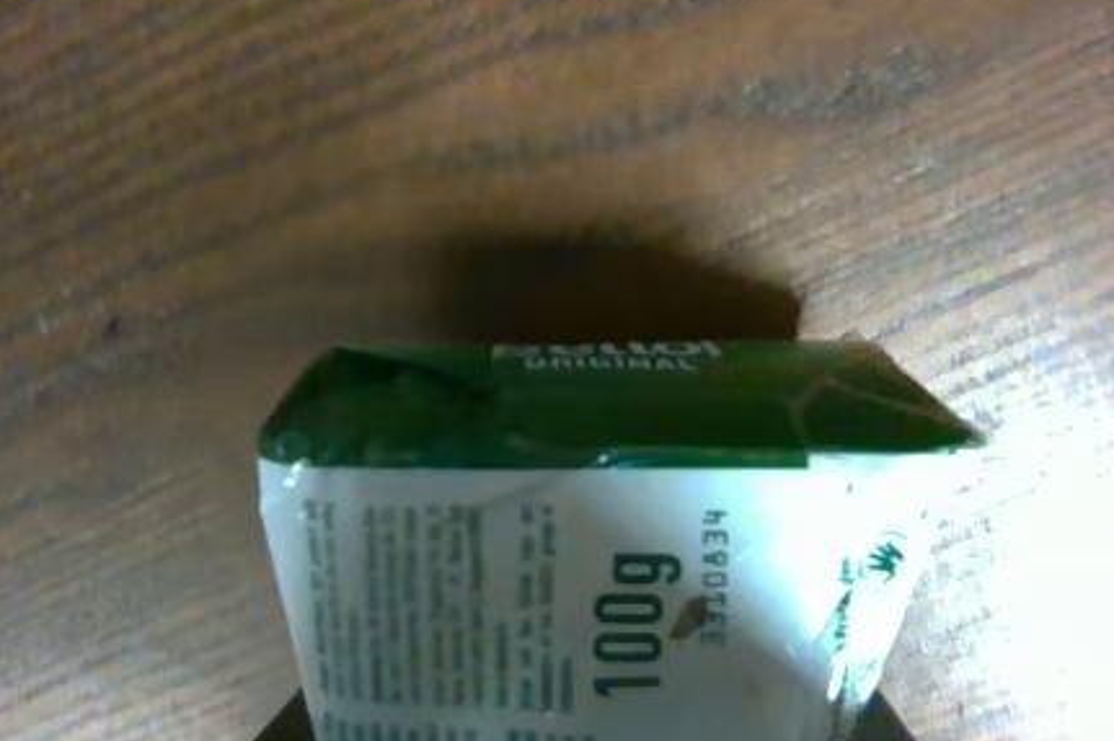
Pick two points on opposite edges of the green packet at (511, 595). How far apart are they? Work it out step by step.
Real size ≈ 4.8 cm
Opposite edges: (283, 595), (908, 595)
Size in pixels = 908 - 283 = 625 px
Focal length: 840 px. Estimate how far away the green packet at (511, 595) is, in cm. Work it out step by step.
Depth = focal length · real size / size in pixels = 840 · 4.8 / 625 = 6.5 cm
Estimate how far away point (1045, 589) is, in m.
0.098
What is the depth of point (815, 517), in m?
0.061
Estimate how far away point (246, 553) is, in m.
0.100
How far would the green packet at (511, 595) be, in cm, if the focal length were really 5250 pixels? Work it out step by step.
Depth = focal length · real size / size in pixels = 5250 · 4.8 / 625 = 40.3 cm
